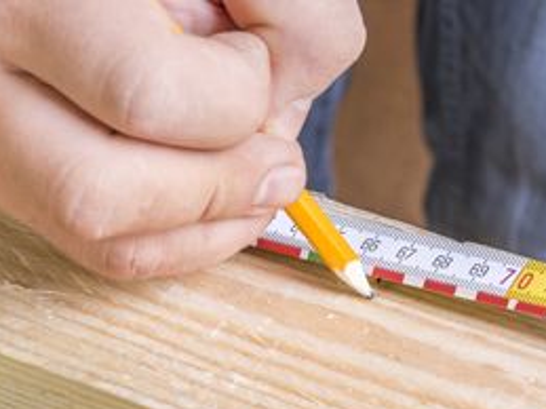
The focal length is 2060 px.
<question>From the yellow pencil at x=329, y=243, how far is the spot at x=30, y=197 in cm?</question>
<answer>It comes to 7.3cm.</answer>
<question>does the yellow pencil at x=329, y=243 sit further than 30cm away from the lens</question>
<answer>yes</answer>
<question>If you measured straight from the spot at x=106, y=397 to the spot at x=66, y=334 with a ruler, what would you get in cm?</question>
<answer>Approximately 2.3cm.</answer>
